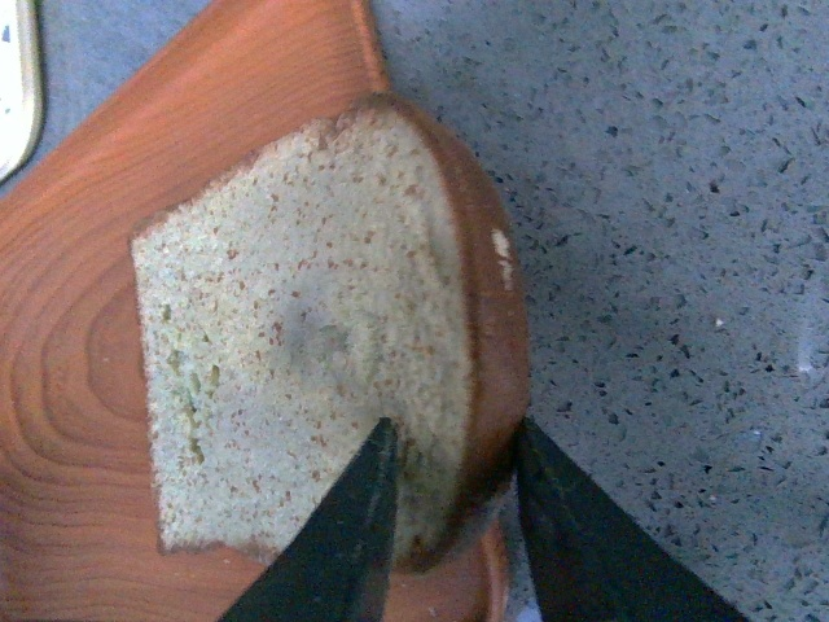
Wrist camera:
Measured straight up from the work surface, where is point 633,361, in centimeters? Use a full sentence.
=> Point 633,361 is 0.0 centimetres above the work surface.
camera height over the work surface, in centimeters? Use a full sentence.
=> The lens's height over the work surface is 12.5 centimetres.
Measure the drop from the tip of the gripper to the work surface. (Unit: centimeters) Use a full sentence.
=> The fingertips are 3.4 centimetres off the work surface.
